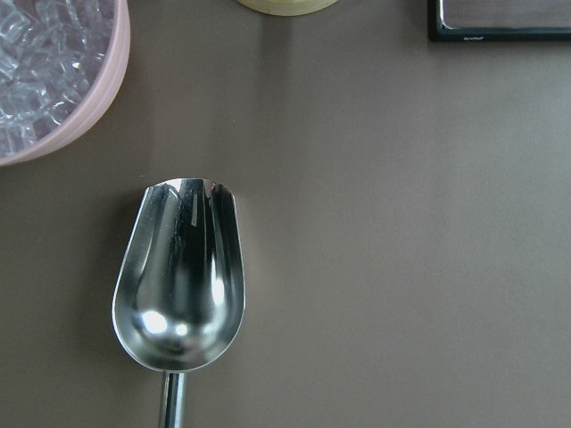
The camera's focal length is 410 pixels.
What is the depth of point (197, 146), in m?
0.34
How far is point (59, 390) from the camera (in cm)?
34.4
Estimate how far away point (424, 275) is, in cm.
35.1
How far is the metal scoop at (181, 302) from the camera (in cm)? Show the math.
True size: about 9.7 cm
Edges: (116, 286), (241, 318)
Apparent size = sqrt((241 - 116)^2 + (318 - 286)^2) = 129 px
Depth = focal length * true size / apparent size = 410 * 9.7 / 129 = 30.8 cm
